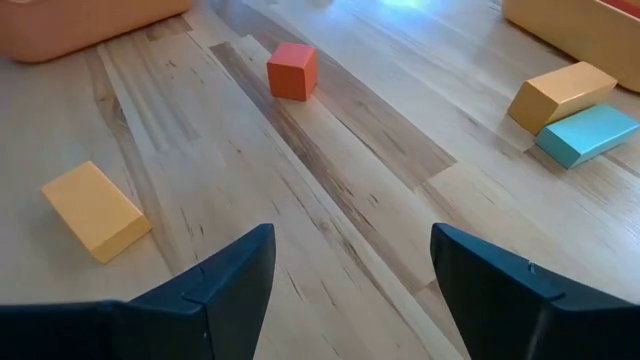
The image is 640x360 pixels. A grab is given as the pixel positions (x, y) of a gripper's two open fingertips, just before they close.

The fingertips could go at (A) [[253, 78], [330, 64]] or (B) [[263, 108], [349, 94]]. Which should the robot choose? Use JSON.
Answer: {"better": "A", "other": "slips"}

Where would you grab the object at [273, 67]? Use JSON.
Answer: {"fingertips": [[264, 75], [326, 86]]}

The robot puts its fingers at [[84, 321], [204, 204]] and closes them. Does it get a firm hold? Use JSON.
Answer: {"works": false, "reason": "misses"}

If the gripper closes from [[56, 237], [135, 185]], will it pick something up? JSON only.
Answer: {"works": true}

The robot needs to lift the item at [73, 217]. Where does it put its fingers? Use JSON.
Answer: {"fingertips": [[54, 244], [142, 186]]}

